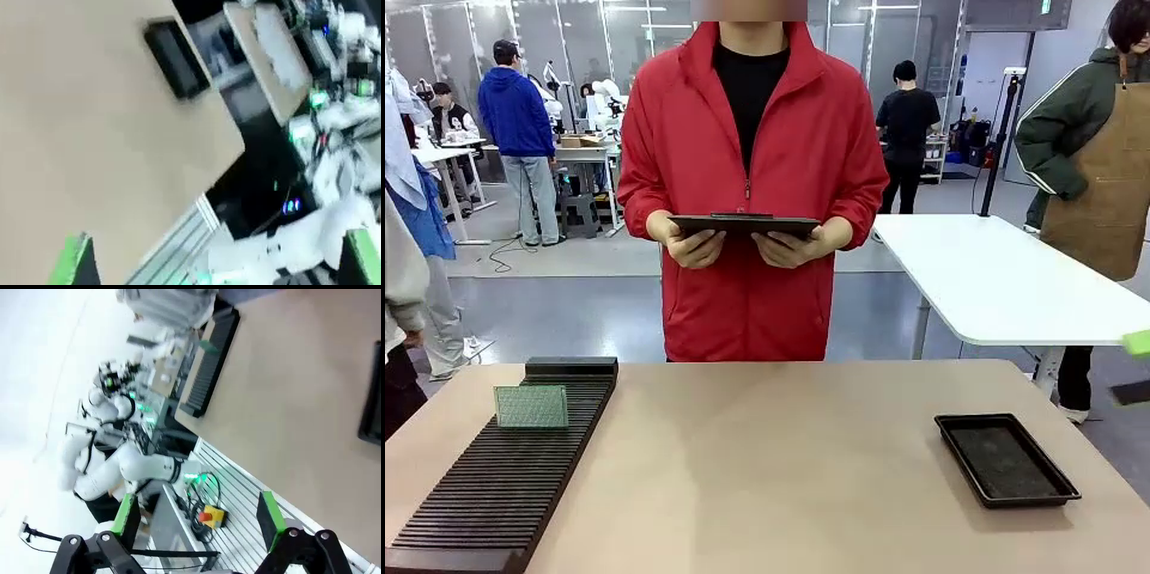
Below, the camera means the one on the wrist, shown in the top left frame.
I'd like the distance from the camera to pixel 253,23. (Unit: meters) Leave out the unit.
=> 2.181
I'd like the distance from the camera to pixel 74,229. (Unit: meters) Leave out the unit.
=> 0.550
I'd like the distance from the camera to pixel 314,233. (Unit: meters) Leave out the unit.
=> 0.916
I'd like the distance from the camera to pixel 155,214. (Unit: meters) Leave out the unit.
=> 0.711
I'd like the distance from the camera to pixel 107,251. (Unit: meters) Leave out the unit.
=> 0.584
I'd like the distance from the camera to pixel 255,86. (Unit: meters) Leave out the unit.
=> 2.024
